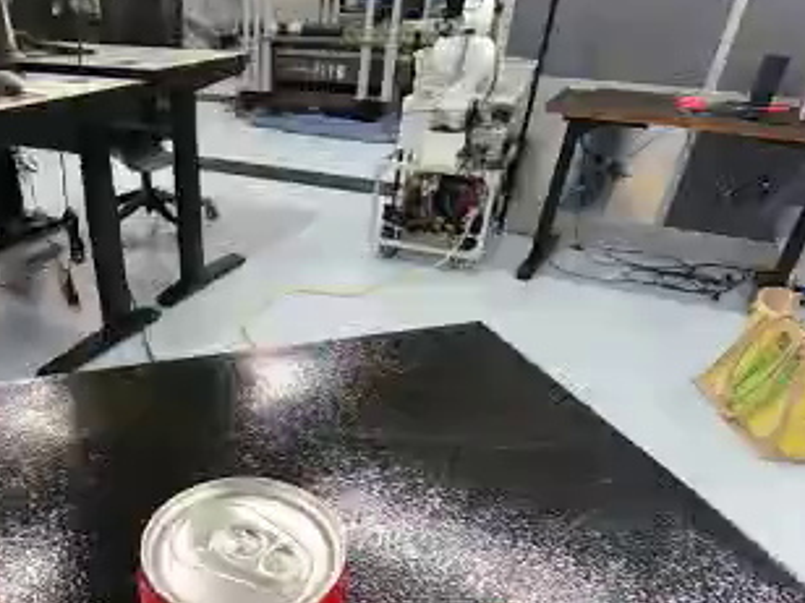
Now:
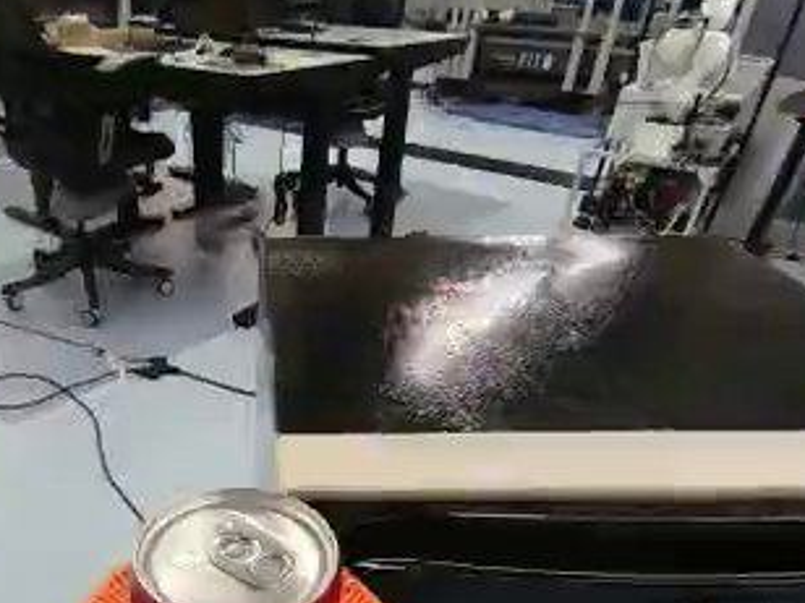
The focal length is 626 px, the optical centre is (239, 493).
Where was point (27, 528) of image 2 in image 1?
out of view
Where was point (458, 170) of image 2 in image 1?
[268, 184]
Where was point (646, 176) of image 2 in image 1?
[439, 183]
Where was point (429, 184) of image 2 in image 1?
[241, 199]
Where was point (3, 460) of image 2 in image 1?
out of view
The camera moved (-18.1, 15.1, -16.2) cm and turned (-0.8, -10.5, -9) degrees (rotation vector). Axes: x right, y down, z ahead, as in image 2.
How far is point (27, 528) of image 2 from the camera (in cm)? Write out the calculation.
Match in image 1: out of view, so can't triangulate
Depth ≈ 142.5 cm
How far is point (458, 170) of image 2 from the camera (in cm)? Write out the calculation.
Match in image 1: (268, 184)
Lens distortion: small
Corrected for the turn = (268, 184) rotated by (0.8, 10.5, 9) degrees = (437, 180)
Shift in x = 437 - 458 = -21 px
Pixels from centre = 437 - 239 = 198 px
Depth = (focal length * move right - pixels from centre * move ahead) / shift = (626 * (-18.1) - 198 * (-16.2)) / (-21) = (-11330.6 - (-3207.6)) / (-21) = -8123 / (-21) = 386.8 cm
